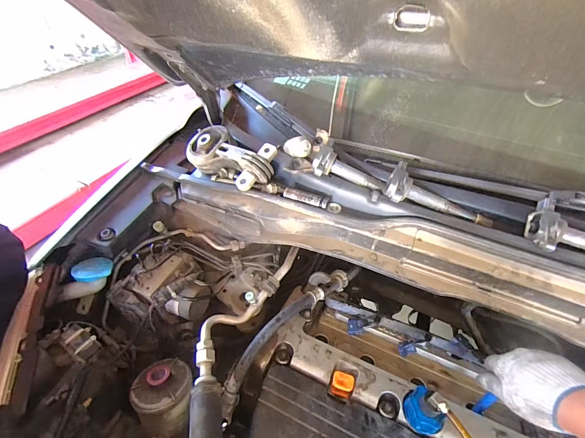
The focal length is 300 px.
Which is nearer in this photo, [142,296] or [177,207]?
[142,296]

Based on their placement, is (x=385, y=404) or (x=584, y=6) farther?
(x=385, y=404)

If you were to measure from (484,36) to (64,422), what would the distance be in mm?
639

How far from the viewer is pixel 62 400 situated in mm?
392

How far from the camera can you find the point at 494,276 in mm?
429

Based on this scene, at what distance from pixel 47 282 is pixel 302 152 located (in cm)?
48.3

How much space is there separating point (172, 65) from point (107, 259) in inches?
14.54

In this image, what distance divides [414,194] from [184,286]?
422 millimetres

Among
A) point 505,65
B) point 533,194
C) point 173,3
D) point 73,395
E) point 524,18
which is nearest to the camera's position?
point 524,18

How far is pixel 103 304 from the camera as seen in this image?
58.6 centimetres

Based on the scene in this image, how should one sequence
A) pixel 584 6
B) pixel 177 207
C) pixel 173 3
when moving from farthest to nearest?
pixel 177 207 > pixel 173 3 > pixel 584 6

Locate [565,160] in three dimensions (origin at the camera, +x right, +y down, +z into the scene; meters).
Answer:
(0.455, -0.098, 0.486)

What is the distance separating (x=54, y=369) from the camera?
43.5 centimetres

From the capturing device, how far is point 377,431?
441mm

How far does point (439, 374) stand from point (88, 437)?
1.879 ft

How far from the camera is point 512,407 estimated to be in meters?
0.389

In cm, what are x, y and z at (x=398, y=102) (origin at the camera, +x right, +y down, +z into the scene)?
(21.1, -23.1, 58.9)

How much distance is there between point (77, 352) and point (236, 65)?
515 mm

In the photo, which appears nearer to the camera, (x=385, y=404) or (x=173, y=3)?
(x=173, y=3)

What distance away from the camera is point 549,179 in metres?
0.503

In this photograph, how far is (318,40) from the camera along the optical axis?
33.5 cm

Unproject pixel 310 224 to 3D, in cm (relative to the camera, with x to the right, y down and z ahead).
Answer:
(3.2, 1.0, 51.7)

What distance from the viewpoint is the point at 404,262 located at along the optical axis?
49.8 centimetres
